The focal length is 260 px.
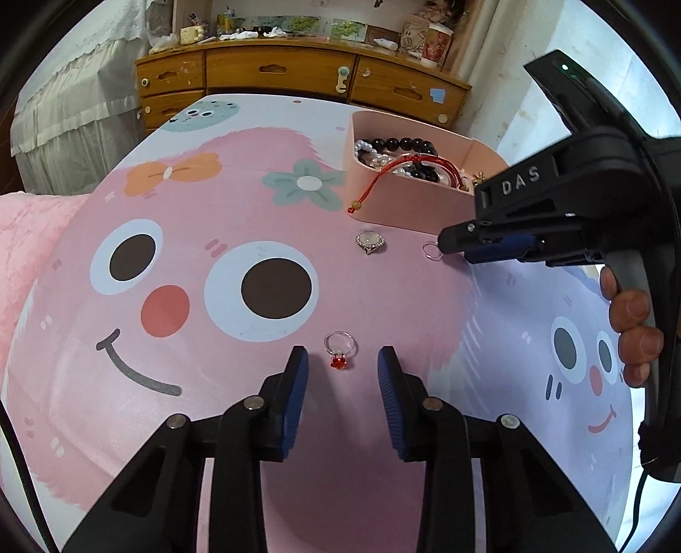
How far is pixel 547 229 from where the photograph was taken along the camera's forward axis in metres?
0.084

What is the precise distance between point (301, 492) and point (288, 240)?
148 millimetres

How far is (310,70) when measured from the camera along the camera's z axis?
0.569 meters

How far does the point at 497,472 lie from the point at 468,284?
14.9 centimetres

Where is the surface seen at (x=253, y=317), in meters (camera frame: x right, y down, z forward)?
(-0.047, 0.016, 0.137)

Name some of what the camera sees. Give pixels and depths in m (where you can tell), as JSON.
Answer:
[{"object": "mat", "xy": [179, 203], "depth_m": 0.173}, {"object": "red ring", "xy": [339, 349]}, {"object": "red cord", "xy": [368, 190]}]

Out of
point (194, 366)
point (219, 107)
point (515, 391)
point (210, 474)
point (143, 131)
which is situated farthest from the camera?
point (143, 131)

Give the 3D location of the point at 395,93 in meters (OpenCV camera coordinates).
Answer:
(0.165, -0.574, 0.604)

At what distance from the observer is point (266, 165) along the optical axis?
212mm

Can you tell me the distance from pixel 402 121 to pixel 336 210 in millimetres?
137

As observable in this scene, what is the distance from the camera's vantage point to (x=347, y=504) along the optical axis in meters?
0.094

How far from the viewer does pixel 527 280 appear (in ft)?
0.643

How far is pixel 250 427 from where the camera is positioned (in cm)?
6.6

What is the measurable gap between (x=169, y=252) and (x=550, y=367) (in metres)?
0.295

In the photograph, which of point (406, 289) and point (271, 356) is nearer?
point (271, 356)

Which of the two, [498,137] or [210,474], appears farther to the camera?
[498,137]

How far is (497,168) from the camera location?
0.233 metres

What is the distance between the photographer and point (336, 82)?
0.599 meters
